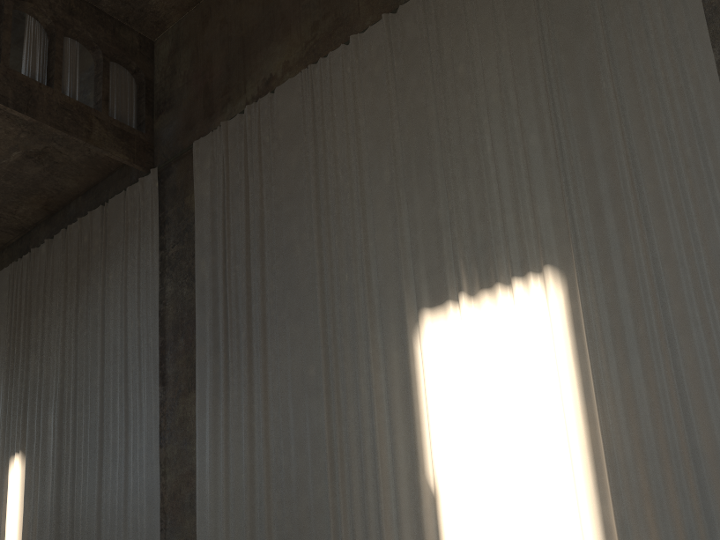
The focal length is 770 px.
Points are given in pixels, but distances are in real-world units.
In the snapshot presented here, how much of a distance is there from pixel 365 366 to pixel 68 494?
6.83m

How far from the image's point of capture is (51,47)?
44.2ft

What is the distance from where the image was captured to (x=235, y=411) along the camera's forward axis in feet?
35.4

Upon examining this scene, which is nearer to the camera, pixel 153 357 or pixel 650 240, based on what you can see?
pixel 650 240

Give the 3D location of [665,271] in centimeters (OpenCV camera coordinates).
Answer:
(289, 3, 748)

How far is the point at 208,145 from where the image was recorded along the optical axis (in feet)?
42.4

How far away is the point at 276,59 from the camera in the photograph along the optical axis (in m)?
12.6

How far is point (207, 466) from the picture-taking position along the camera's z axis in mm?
10834

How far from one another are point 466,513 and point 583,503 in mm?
1323

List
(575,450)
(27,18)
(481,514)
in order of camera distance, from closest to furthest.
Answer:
(575,450), (481,514), (27,18)

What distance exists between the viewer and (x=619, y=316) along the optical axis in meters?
7.58

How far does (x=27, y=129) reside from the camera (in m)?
13.7

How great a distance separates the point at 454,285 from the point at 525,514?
2.76m

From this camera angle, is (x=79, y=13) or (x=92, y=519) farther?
(x=79, y=13)

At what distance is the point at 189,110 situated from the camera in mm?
13890

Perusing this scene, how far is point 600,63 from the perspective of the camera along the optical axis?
8.56m

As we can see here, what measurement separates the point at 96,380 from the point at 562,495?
895cm

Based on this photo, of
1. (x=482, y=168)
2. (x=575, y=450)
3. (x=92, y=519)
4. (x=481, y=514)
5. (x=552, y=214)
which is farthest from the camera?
(x=92, y=519)

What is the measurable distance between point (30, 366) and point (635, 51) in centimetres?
1209

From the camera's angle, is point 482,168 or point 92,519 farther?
point 92,519

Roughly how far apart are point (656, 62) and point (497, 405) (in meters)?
3.77

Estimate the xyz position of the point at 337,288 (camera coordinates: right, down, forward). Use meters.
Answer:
(-0.30, 0.25, 10.21)

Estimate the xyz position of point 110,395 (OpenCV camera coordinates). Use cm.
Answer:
(-426, 212, 1298)
